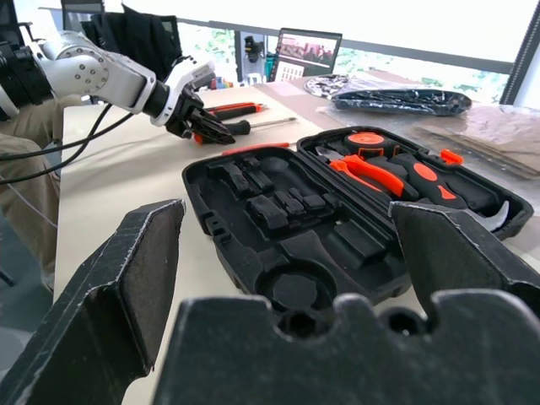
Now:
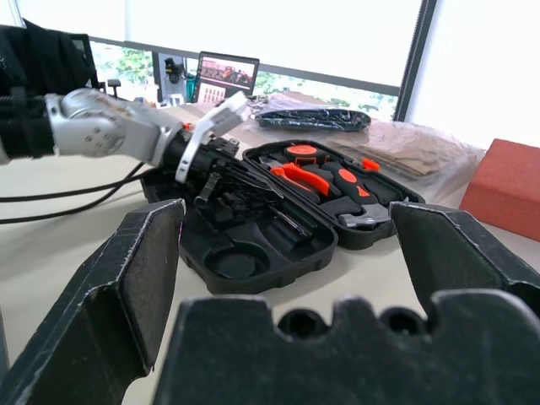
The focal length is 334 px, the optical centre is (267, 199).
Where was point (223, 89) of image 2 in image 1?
[301, 68]
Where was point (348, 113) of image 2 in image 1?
[443, 94]
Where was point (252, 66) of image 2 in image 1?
[334, 42]
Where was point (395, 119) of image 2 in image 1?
[502, 102]
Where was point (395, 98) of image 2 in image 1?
[502, 76]
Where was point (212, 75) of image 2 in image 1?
[291, 53]
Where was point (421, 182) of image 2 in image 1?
[536, 183]
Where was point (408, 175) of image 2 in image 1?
[518, 174]
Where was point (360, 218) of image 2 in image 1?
hidden
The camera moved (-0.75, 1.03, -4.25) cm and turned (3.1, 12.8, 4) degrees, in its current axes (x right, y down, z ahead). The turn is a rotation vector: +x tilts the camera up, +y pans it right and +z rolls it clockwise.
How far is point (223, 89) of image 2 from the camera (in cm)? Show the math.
Same point in image 1: (301, 68)
Lens distortion: small
With the camera's turn undone = (301, 68) rotated by (-3.1, -12.8, -4) degrees = (218, 88)
Shift in x = 218 - 223 = -5 px, too small to triangulate
Estimated depth ≈ 114.0 cm
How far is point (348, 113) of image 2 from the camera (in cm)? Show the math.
Same point in image 1: (443, 94)
Lens distortion: small
With the camera's turn undone = (443, 94) rotated by (-3.1, -12.8, -4) degrees = (348, 113)
Shift in x = 348 - 348 = 0 px, too small to triangulate
Estimated depth ≈ 63.6 cm
